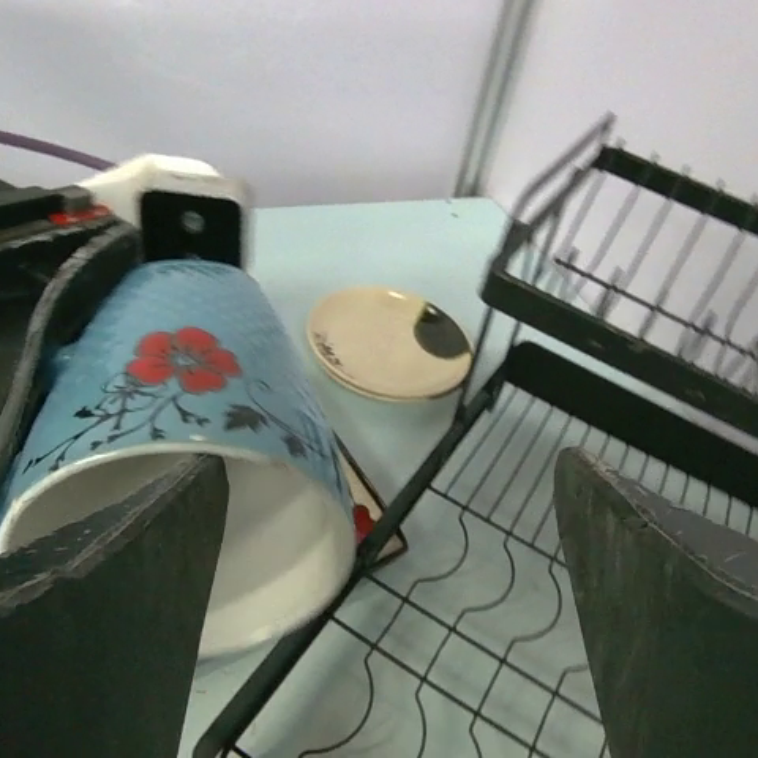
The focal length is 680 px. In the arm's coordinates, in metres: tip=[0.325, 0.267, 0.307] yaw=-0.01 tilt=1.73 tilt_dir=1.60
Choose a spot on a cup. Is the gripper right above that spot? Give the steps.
Cup: pixel (177, 382)
Going straight down, the gripper lands: below the picture
Error right in the picture: about -0.047 m
Error up in the picture: about 0.011 m
Picture right, in the arm's axes = (cos(yaw), sin(yaw)) = (cos(-0.01), sin(-0.01)) = (1.000, -0.010)
Picture up, in the arm's axes = (-sin(yaw), cos(yaw)) = (0.010, 1.000)
Move = error right * picture right + error up * picture up = -0.047 * (1.000, -0.010) + 0.011 * (0.010, 1.000) = (-0.047, 0.011) m
Target = tip + move = (0.325, 0.267) + (-0.047, 0.011) = (0.278, 0.278) m
Length of the move = sqrt((-0.047)^2 + 0.011^2) = 0.048 m
Lined up (within 0.02 m)? 0.048 >= 0.02, so no
